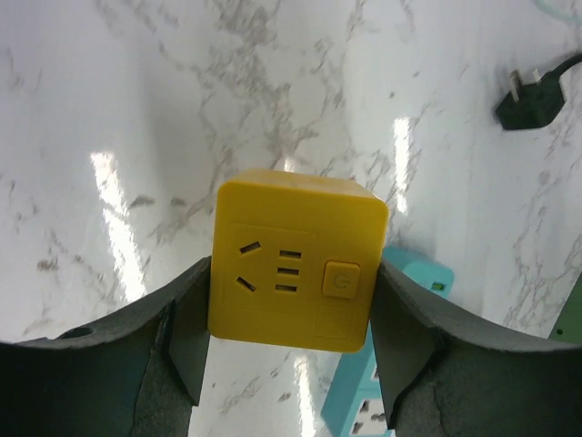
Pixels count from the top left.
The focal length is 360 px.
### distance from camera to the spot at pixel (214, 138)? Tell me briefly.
The spot at pixel (214, 138) has a depth from the camera of 0.210 m.

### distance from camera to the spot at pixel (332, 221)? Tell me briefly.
The spot at pixel (332, 221) has a depth from the camera of 0.117 m.

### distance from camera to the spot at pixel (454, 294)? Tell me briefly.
The spot at pixel (454, 294) has a depth from the camera of 0.307 m.

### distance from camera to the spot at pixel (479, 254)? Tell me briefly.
The spot at pixel (479, 254) has a depth from the camera of 0.304 m.

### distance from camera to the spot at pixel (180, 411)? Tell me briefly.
The spot at pixel (180, 411) has a depth from the camera of 0.097 m.

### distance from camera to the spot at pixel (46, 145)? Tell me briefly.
The spot at pixel (46, 145) has a depth from the camera of 0.184 m.

